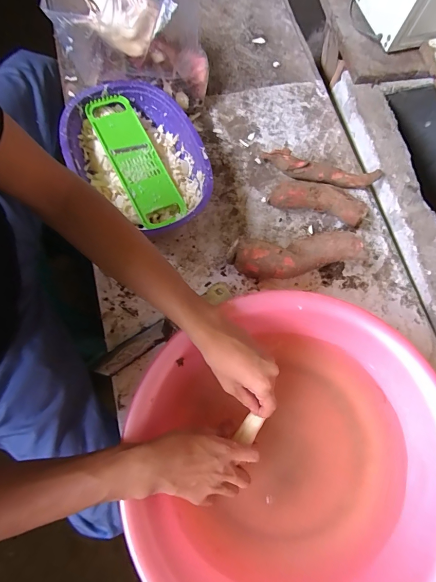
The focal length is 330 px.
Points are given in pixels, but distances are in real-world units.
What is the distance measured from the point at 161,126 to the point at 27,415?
53.3cm

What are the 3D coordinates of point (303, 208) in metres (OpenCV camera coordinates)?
(0.160, -0.153, 0.612)

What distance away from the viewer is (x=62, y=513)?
330 mm

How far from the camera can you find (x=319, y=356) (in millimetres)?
508

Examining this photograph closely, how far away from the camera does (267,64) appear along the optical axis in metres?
0.71

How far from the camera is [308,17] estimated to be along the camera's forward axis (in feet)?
4.01

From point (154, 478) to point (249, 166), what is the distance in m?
0.54

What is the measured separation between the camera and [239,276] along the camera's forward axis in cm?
56.9

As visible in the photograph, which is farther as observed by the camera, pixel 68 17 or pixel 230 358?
pixel 68 17

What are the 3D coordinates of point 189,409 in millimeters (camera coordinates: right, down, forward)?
(-39, 167, 463)

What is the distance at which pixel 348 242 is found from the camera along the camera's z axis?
1.743 ft

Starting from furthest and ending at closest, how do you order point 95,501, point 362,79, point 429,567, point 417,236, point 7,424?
point 362,79 → point 417,236 → point 7,424 → point 429,567 → point 95,501

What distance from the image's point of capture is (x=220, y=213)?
1.976ft

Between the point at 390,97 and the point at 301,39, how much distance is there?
0.24m

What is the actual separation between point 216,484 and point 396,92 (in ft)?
2.81

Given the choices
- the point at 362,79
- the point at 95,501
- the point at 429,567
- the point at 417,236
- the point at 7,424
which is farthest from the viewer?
the point at 362,79

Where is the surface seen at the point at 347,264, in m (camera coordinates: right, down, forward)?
(0.235, -0.048, 0.593)

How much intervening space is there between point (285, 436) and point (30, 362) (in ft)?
1.30

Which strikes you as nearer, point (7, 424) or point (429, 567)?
point (429, 567)

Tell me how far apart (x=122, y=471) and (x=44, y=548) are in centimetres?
86.2

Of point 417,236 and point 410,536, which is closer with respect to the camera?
point 410,536

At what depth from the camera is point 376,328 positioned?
1.449 ft

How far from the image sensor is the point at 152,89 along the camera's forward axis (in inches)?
23.10
